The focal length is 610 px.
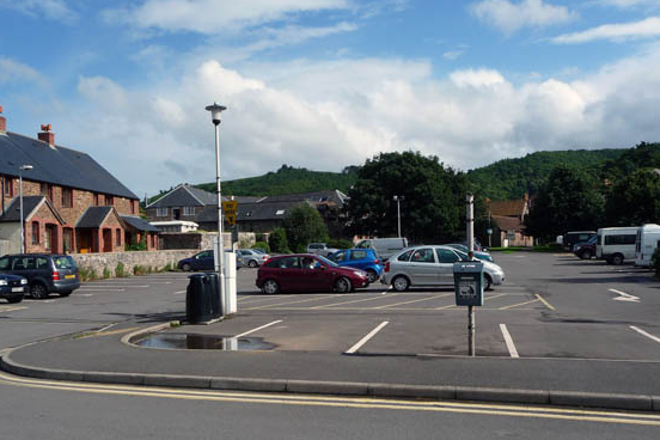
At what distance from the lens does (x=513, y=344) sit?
10645mm

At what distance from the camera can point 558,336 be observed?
1150 cm

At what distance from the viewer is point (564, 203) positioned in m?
78.1

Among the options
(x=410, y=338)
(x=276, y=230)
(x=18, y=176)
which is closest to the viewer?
(x=410, y=338)

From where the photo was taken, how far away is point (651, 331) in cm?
1213

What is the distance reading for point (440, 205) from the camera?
71.2 metres

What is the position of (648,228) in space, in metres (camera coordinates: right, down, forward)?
(17.48, 0.49, 33.23)

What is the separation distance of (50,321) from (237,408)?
37.5 ft

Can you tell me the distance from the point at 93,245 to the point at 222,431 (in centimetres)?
4685

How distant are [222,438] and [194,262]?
119 ft

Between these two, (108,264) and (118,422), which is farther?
(108,264)

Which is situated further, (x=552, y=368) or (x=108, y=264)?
(x=108, y=264)

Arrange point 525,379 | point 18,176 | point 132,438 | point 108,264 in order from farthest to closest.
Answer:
point 18,176 → point 108,264 → point 525,379 → point 132,438

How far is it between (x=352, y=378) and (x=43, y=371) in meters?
4.62

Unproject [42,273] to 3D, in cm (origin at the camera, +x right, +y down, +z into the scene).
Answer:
(-1077, 200, 2300)

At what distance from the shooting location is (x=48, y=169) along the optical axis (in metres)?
48.0

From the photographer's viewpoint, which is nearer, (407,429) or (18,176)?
(407,429)

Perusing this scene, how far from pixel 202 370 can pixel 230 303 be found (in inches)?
276

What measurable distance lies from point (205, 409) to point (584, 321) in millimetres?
9985

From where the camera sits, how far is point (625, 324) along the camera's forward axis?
13255 mm

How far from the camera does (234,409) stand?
6942 mm

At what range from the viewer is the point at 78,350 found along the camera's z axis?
34.5 ft

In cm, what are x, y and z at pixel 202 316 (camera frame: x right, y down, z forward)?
(-299, 226, 1436)
